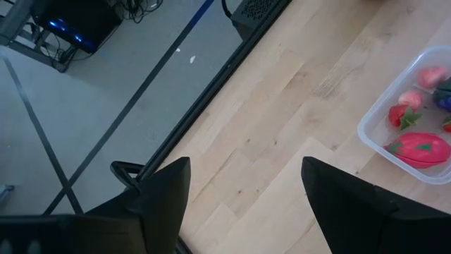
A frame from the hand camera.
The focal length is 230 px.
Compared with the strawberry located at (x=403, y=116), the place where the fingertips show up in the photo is lower.
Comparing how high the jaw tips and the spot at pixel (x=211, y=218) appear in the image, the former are higher.
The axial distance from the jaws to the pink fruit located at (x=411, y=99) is 22.6 cm.
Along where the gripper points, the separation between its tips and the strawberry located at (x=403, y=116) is 20.9 cm.
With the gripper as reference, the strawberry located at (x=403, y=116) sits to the right.
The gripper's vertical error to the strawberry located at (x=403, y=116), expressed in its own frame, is 3.7 cm down.
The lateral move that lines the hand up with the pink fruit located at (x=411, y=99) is 25.5 cm right.
